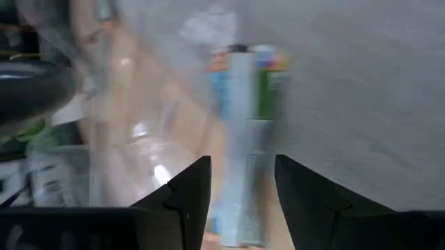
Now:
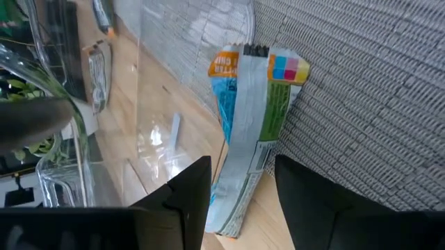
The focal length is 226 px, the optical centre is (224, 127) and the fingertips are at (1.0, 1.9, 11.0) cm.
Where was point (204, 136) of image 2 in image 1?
[195, 123]
